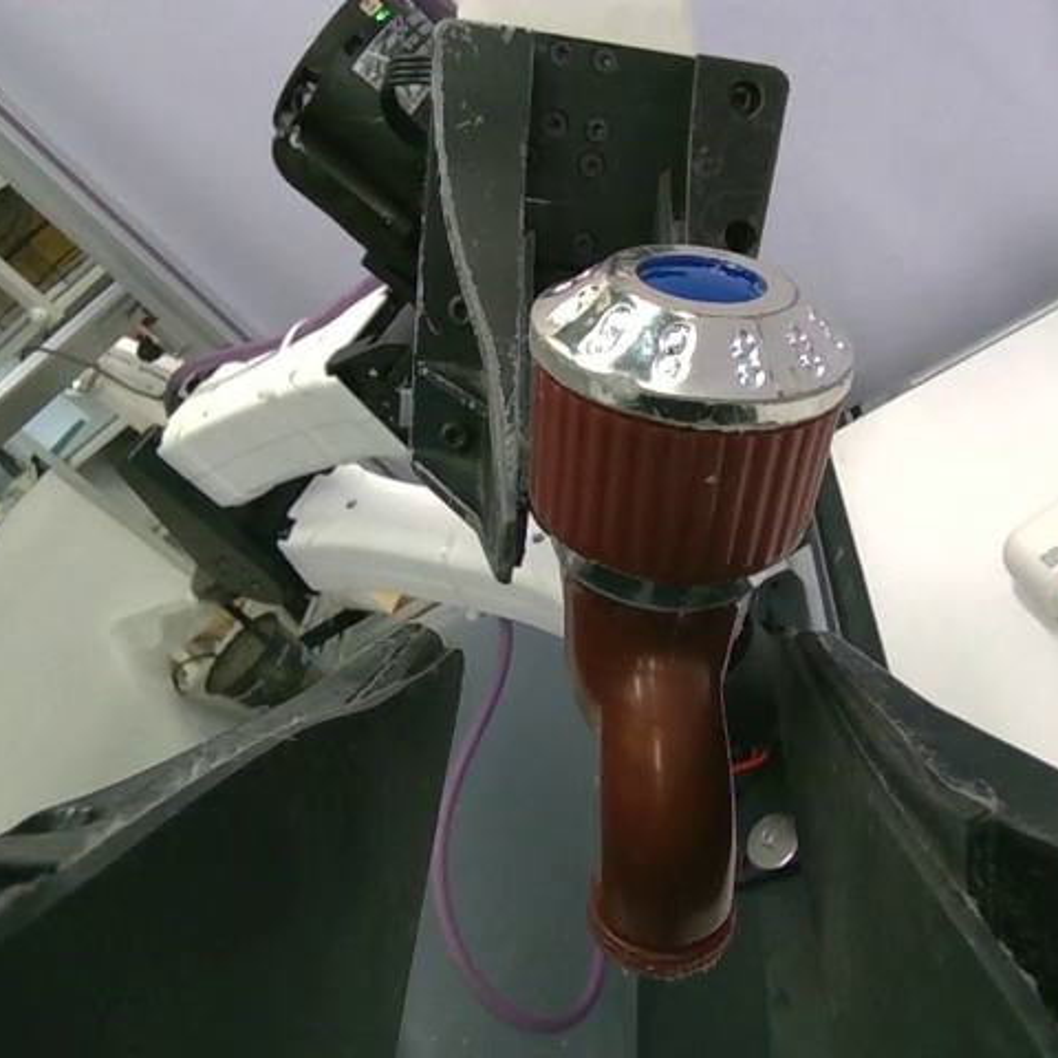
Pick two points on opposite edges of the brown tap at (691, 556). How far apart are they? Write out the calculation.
Real size ≈ 9.1 cm
Edge pixels: (691, 250), (691, 970)
Size in pixels = 970 - 250 = 720 px
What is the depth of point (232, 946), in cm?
6.7
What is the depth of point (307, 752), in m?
0.089
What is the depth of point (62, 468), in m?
2.781
